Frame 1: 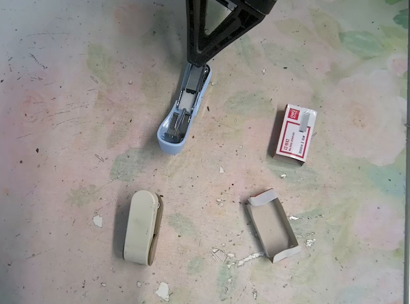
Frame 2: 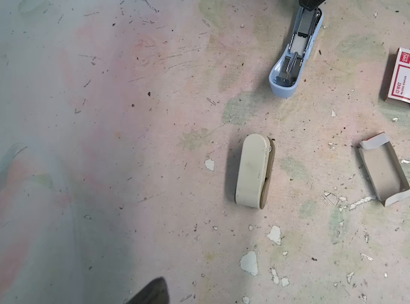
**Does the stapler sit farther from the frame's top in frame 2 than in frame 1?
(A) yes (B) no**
(B)

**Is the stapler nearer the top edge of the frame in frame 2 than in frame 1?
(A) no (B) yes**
(B)

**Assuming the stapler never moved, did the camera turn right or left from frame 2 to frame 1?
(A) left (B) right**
(B)

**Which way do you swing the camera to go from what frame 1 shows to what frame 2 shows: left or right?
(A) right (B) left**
(B)

